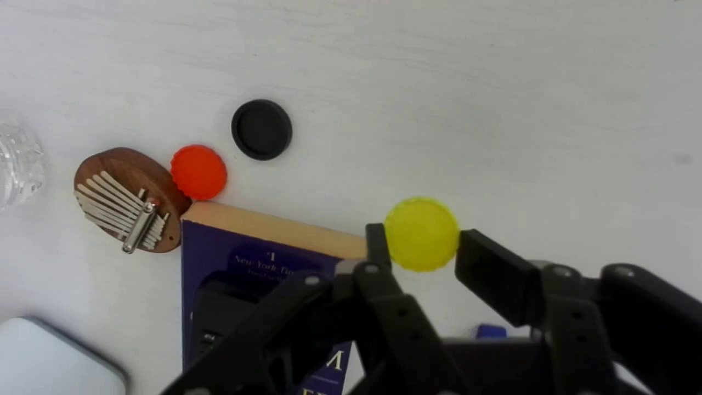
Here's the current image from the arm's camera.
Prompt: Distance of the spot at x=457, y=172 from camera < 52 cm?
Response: Yes

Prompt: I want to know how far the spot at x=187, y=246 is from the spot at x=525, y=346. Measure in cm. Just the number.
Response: 18.5

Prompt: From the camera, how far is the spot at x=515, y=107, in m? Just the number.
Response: 0.192

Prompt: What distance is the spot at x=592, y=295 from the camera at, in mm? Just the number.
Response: 114

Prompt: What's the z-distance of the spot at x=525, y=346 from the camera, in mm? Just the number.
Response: 93

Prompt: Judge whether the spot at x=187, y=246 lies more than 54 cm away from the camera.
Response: No

